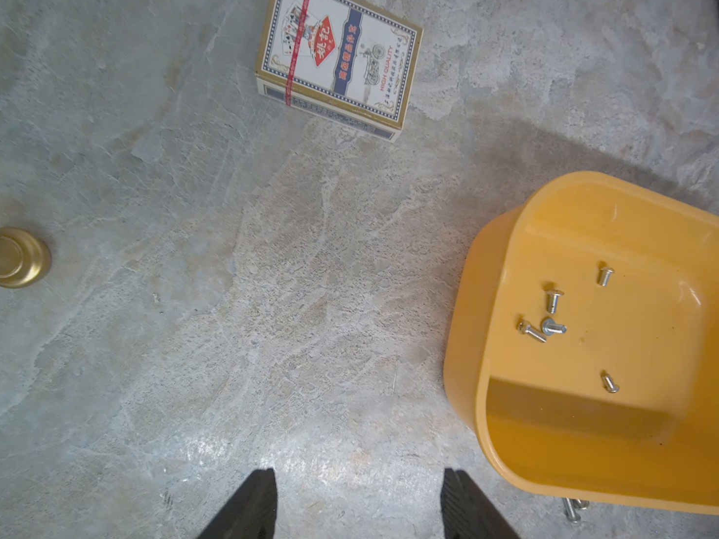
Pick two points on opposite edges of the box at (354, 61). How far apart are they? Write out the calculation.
Physical span ≈ 8.5 cm
Opposite edges: (264, 30), (411, 82)
Span in the image = √((411 - 264)² + (82 - 30)²) = 156 px
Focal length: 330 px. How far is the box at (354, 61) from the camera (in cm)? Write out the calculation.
Distance = focal length × physical span / span in the image = 330 × 8.5 / 156 = 18.0 cm
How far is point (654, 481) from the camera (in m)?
0.214
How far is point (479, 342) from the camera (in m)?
0.169
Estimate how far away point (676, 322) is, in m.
0.265
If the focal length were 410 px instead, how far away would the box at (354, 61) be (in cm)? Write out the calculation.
Distance = focal length × physical span / span in the image = 410 × 8.5 / 156 = 22.3 cm
